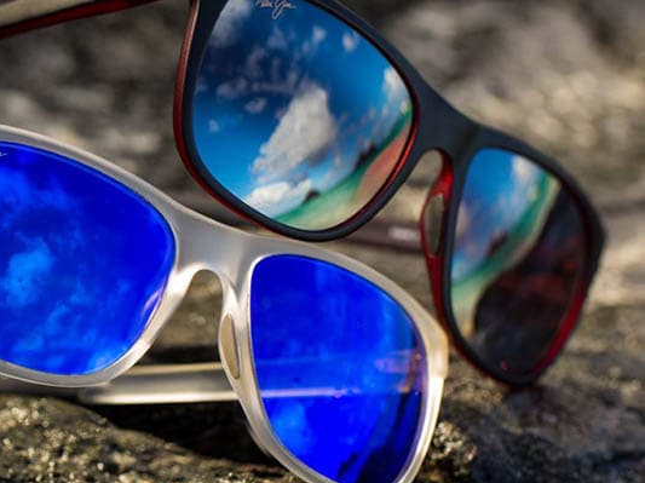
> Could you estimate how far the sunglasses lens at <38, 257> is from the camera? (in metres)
0.272 metres.
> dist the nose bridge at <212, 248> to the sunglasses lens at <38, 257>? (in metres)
0.037 metres.
